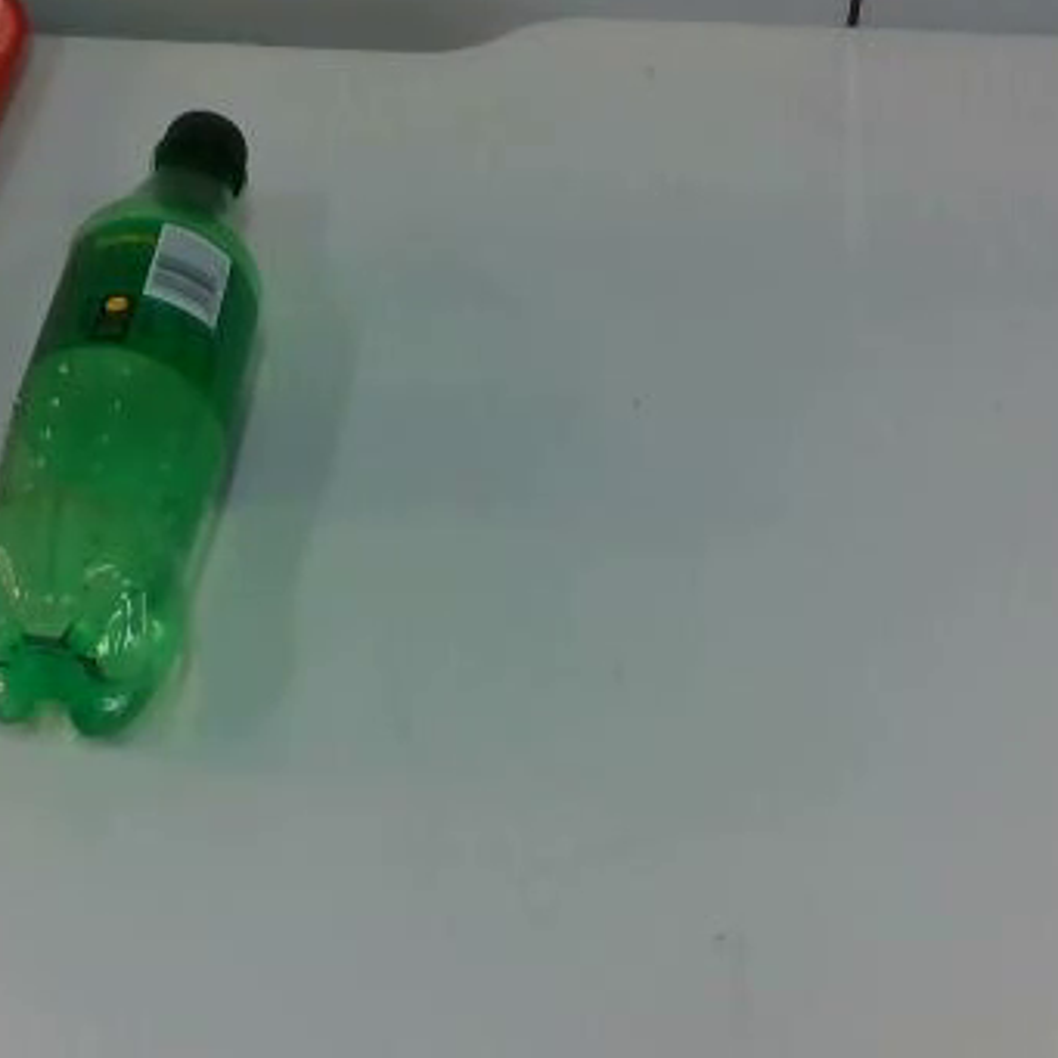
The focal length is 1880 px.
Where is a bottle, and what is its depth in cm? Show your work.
Position in the image: (69, 575)
Endpoints: (18, 394), (231, 450)
Span in the image = sqrt((231 - 18)^2 + (450 - 394)^2) = 220 px
True span ≈ 6.2 cm
Depth = focal length * true span / span in the image = 1880 * 6.2 / 220 = 53.0 cm
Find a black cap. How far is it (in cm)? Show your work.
Position in the image: (206, 147)
Endpoints: (165, 133), (247, 161)
Span in the image = sqrt((247 - 165)^2 + (161 - 133)^2) = 87 px
True span ≈ 2.8 cm
Depth = focal length * true span / span in the image = 1880 * 2.8 / 87 = 60.5 cm
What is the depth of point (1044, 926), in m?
0.460
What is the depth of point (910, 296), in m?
0.616
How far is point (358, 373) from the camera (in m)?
0.603
